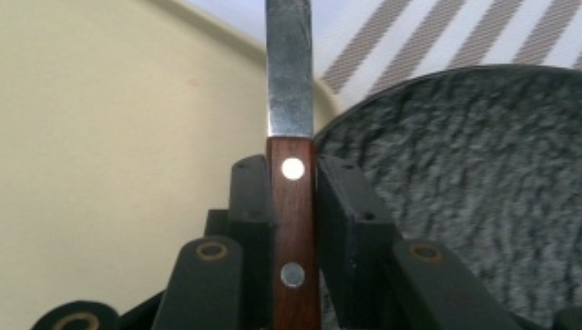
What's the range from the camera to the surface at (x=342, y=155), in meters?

approximately 0.156 m

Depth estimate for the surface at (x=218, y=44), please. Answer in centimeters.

approximately 19.8 cm

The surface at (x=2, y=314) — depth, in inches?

approximately 6.2 in

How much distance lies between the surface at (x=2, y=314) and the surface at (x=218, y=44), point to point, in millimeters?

approximately 156 mm

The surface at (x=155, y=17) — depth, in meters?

approximately 0.207 m

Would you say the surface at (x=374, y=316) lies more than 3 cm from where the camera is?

yes

